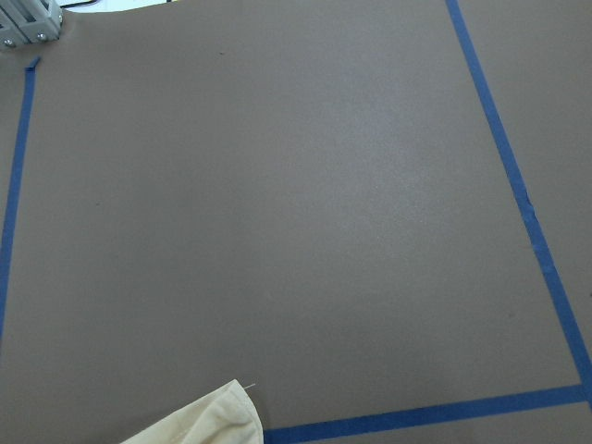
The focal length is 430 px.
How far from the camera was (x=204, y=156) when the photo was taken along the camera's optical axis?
356 millimetres

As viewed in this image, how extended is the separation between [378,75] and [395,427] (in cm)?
27.5

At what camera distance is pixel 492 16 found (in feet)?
1.25

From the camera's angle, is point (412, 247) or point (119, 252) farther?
point (119, 252)

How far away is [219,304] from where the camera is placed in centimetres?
30.6

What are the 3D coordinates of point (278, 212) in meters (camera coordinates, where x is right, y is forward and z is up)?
(-0.014, 0.329, 0.006)

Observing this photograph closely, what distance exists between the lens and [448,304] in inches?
11.44

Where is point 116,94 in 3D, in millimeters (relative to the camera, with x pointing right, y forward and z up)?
(-165, 391, 115)

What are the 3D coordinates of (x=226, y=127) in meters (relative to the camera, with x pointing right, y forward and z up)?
(-0.061, 0.365, 0.080)

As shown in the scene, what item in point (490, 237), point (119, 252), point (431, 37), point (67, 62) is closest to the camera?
point (490, 237)

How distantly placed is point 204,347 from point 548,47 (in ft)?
1.21

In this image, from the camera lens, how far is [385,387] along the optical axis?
275 millimetres

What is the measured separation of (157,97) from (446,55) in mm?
257

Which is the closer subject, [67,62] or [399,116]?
[399,116]

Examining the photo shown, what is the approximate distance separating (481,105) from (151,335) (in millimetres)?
310

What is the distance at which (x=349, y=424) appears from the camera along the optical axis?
26.9cm

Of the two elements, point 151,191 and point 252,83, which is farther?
point 252,83

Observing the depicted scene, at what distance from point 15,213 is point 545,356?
0.41 metres

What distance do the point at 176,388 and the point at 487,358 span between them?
205mm

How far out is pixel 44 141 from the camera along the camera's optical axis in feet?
1.24

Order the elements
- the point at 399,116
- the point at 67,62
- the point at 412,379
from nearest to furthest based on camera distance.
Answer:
the point at 412,379, the point at 399,116, the point at 67,62

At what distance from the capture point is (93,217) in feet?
1.13

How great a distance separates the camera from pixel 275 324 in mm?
297
